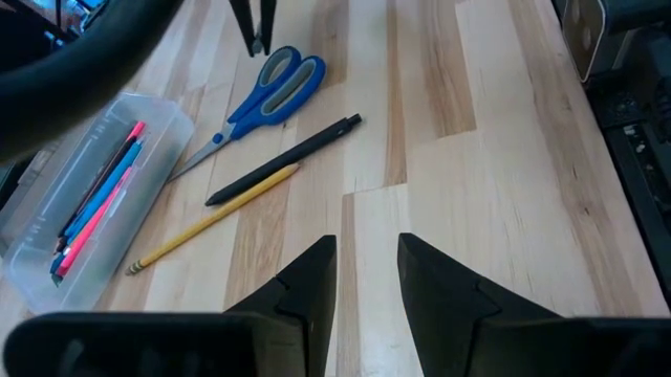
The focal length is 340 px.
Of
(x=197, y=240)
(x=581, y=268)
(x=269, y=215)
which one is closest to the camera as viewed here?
(x=581, y=268)

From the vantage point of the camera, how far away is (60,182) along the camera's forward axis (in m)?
0.36

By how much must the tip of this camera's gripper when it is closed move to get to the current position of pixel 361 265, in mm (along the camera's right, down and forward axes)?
(3, 24, 87)

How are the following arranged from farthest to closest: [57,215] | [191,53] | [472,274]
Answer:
1. [191,53]
2. [57,215]
3. [472,274]

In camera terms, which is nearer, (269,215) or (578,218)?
(578,218)

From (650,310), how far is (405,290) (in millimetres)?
109

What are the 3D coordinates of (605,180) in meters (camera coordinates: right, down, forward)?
(0.124, -0.005, 0.155)

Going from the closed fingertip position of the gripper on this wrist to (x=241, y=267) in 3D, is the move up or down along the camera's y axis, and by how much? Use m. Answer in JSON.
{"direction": "down", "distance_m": 0.035}

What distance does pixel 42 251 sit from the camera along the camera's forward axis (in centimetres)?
35.6

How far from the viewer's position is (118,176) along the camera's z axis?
0.33 meters

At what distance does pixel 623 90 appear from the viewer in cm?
16.1

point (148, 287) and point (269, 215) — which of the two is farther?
point (148, 287)

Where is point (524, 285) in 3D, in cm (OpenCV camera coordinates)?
(8.5, 4.3, 15.3)

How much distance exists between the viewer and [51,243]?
360mm

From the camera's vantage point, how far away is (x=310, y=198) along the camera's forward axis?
236 mm

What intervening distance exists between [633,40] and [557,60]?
56 mm

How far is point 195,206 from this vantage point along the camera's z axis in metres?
0.29

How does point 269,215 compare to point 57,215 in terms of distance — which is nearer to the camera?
point 269,215

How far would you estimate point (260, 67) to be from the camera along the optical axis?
338 mm

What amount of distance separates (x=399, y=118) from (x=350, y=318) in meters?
0.13

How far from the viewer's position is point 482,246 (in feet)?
0.55

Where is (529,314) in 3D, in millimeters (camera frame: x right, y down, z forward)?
(33, 21, 59)

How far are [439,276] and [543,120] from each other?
0.490ft

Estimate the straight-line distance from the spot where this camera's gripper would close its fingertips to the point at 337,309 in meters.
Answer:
0.10

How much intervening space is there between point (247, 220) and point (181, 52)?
315 mm

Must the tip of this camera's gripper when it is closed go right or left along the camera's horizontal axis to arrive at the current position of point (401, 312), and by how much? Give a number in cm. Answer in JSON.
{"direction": "right", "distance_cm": 2.2}

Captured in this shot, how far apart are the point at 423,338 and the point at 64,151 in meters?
0.56
